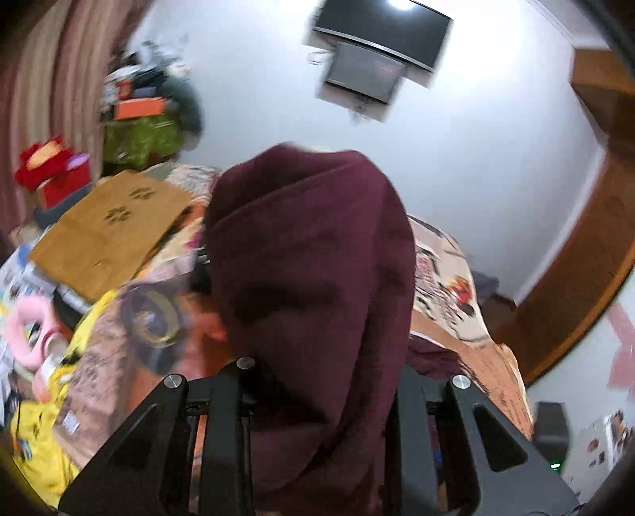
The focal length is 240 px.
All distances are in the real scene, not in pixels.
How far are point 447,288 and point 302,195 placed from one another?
2.389ft

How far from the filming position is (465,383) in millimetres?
63

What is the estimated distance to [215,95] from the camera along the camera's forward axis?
4.051ft

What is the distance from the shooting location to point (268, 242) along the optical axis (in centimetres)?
8.2

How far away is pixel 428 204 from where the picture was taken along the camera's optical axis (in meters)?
1.495

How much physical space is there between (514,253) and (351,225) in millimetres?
2203

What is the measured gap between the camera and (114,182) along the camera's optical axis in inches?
23.17

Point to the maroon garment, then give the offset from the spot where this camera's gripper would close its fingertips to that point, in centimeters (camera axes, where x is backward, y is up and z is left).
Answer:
[314, 254], offset (5.2, 3.5, 0.1)

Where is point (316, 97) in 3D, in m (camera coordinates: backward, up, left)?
(-1.215, 0.926, 0.014)

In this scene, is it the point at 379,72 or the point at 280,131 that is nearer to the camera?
the point at 379,72

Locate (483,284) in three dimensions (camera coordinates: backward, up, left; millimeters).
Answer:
(-1445, -207, -1183)

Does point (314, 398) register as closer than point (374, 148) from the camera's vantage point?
Yes

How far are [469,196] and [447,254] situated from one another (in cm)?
93.7

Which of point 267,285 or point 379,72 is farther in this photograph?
point 379,72

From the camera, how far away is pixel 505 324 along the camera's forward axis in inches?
62.77

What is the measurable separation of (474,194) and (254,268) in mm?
1749

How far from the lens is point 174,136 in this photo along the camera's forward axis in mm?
1286

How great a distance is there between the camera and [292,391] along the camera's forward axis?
7.0cm
